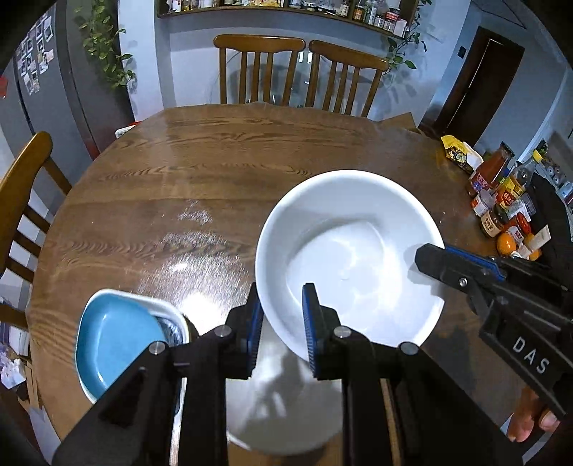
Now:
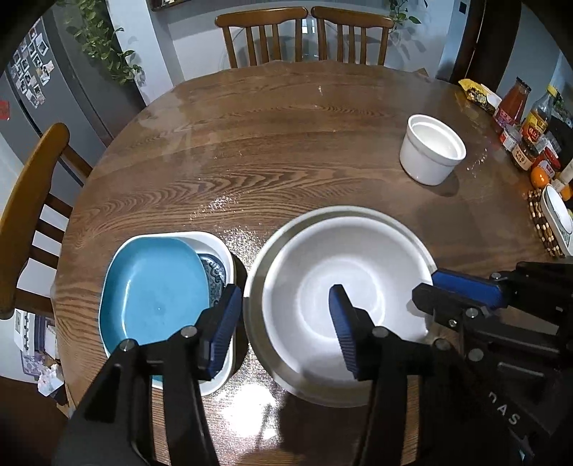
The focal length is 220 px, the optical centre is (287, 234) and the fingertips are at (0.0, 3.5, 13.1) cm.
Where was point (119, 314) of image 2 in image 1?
[92, 358]
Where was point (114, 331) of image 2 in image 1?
[89, 371]
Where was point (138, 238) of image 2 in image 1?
[108, 292]
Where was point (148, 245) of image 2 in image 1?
[116, 300]
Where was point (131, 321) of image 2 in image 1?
[103, 364]
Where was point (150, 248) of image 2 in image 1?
[117, 303]
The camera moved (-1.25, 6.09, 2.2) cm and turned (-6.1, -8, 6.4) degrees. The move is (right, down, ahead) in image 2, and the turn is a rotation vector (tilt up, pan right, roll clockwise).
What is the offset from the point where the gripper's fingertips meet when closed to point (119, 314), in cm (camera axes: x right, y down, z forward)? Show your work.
In image 1: (92, 358)
Lens distortion: too large to triangulate
Estimated depth ≈ 16.2 cm
Right of the camera ≈ -17.0 cm
Down from the camera ≈ 8.0 cm
From the fingertips = (right, down, depth) - fingertips = (-17.0, 8.0, 16.2) - (0.0, 3.5, 13.1) = (-17.0, 4.5, 3.1) cm
Between the fingers? no
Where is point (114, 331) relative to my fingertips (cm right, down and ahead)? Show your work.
In image 1: (89, 371)
Lens distortion: too large to triangulate
Estimated depth ≈ 14.9 cm
Right of the camera ≈ -17.1 cm
Down from the camera ≈ 9.6 cm
From the fingertips = (right, down, depth) - fingertips = (-17.1, 9.6, 14.9) - (0.0, 3.5, 13.1) = (-17.1, 6.1, 1.8) cm
Between the fingers? no
